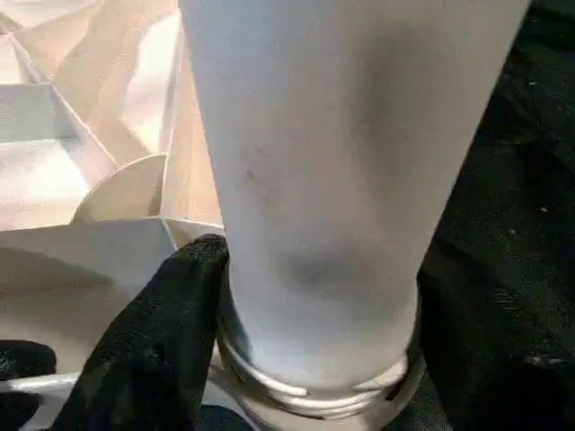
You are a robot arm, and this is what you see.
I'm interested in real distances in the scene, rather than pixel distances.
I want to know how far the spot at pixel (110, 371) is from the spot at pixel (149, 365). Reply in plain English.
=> The distance of the spot at pixel (110, 371) from the spot at pixel (149, 365) is about 0.6 cm.
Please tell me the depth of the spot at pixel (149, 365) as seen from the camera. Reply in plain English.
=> From where the picture was taken, the spot at pixel (149, 365) is about 6.2 cm away.
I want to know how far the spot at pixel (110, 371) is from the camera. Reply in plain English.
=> Measured from the camera, the spot at pixel (110, 371) is 5.9 cm away.
